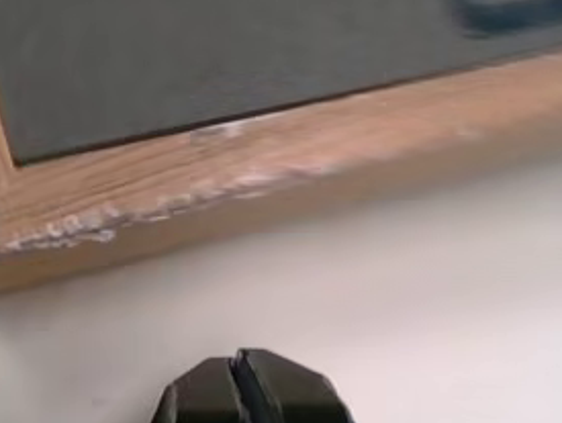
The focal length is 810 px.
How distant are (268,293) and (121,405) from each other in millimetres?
27

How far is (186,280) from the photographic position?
0.114m

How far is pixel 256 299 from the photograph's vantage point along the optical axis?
0.116m

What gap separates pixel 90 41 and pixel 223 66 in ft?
0.056

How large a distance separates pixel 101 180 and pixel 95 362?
28mm

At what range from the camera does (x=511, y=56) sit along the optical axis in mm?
116

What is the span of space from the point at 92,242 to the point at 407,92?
0.149ft

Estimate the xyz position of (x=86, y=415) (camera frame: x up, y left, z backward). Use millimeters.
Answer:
(-27, 26, -103)

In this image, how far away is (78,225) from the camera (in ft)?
0.299

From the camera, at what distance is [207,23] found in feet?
0.351

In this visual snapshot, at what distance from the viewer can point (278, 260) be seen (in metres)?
0.120

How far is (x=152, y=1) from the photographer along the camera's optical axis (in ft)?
0.348

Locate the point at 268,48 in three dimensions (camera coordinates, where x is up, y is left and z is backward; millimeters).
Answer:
(21, 2, -108)

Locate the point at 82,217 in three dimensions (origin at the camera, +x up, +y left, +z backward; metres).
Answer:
(-0.001, 0.023, -0.092)

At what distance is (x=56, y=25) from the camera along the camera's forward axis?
3.98 inches

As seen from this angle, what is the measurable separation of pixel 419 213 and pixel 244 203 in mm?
40

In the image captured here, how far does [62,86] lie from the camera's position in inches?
3.85
